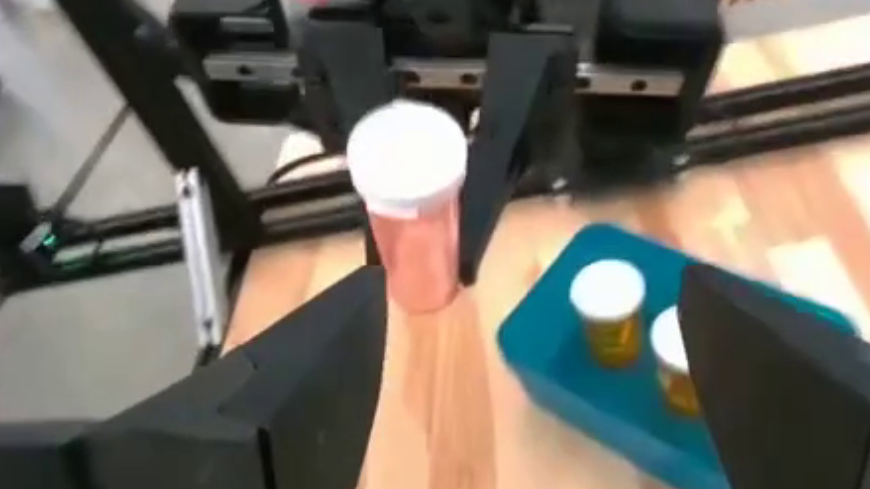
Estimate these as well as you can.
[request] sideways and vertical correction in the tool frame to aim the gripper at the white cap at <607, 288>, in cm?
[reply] 7.7 centimetres right, 16.1 centimetres down
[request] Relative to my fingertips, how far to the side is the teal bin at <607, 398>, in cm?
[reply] 7.6 centimetres right
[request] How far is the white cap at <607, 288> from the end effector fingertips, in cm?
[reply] 33.2 centimetres
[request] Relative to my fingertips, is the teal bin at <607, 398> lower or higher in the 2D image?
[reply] lower
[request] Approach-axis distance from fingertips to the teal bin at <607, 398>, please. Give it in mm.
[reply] 250 millimetres
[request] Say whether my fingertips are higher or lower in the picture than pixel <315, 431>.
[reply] higher
